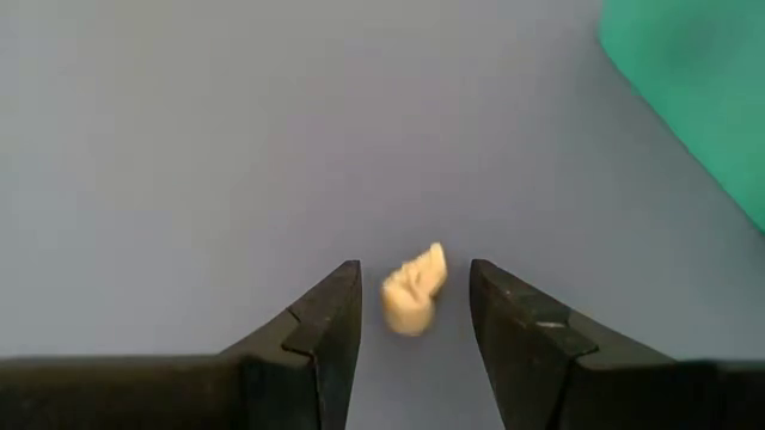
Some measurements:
If the tray near (701, 83) were nudged away from the picture's centre line, which way would it travel, left or right?
=> right
To get the tray near (701, 83) more centred, should the arm rotate the camera a bit left?
=> no
